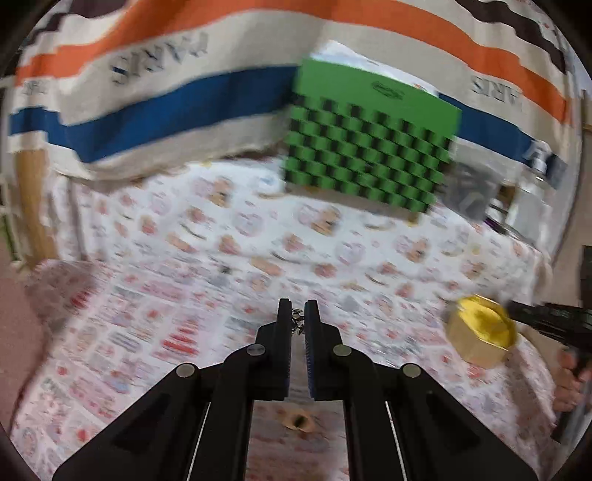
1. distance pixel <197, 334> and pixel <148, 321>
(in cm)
6.2cm.
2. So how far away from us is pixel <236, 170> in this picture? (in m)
0.252m.
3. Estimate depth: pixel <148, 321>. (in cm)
20.2cm.
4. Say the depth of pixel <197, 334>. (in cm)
20.2cm.
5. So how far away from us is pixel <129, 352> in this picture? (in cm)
16.2cm.
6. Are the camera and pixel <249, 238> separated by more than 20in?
Nope.
